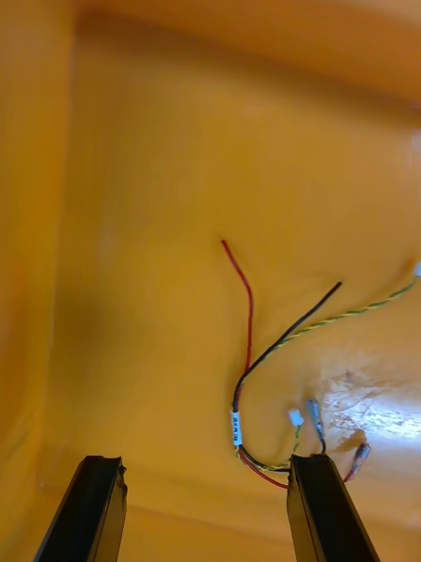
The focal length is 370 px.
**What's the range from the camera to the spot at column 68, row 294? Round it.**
About 18 centimetres.

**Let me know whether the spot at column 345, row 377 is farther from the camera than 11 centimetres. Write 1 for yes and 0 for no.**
1

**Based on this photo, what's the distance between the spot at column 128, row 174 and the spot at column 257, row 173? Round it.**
About 5 centimetres.

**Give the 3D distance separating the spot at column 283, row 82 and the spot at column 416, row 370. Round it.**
About 15 centimetres.

